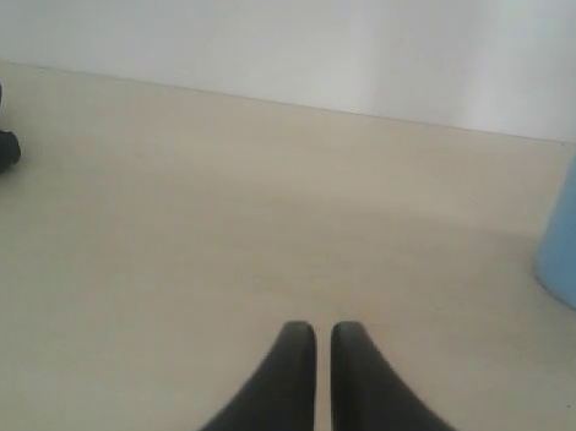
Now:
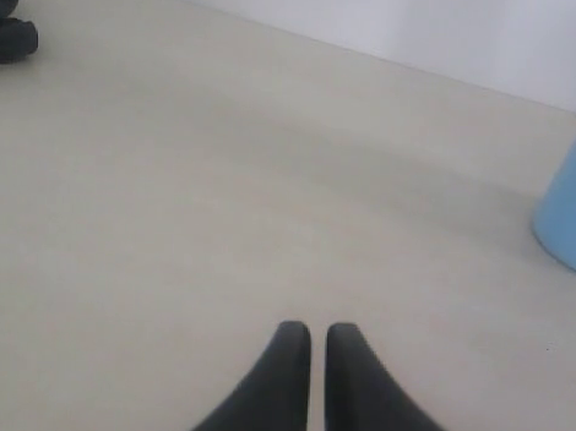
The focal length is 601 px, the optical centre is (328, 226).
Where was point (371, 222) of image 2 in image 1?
[370, 290]
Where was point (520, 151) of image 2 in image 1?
[512, 191]
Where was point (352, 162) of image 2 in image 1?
[344, 228]
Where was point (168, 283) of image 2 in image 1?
[167, 389]
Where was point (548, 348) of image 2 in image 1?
[569, 404]
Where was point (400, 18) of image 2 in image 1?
[375, 74]
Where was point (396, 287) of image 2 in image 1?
[403, 358]
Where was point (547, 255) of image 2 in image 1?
[554, 300]
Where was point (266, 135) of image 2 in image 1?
[255, 212]
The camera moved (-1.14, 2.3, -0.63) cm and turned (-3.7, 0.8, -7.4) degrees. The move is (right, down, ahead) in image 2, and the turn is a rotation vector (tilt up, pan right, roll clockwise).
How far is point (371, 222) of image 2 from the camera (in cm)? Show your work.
Same point in image 1: (370, 290)
Lens distortion: small
With the camera's turn undone = (370, 290) rotated by (3.7, -0.8, 7.4) degrees = (355, 255)
Parallax in y = 255 - 222 = 33 px
Pixels from centre = 255 - 226 = 29 px
Depth = (focal length · move down - pixels from centre · move ahead) / parallax = (601 · 2.3 - 29 · (-0.63)) / 33 = (1382.3 - (-18.27)) / 33 = 1400.57 / 33 = 42.4 cm
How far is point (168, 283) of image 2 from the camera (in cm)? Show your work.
Same point in image 1: (167, 389)
Lens distortion: small
With the camera's turn undone = (167, 389) rotated by (3.7, -0.8, 7.4) degrees = (143, 326)
Parallax in y = 326 - 283 = 43 px
Pixels from centre = 326 - 226 = 100 px
Depth = (focal length · move down - pixels from centre · move ahead) / parallax = (601 · 2.3 - 100 · (-0.63)) / 43 = (1382.3 - (-63)) / 43 = 1445.3 / 43 = 33.6 cm
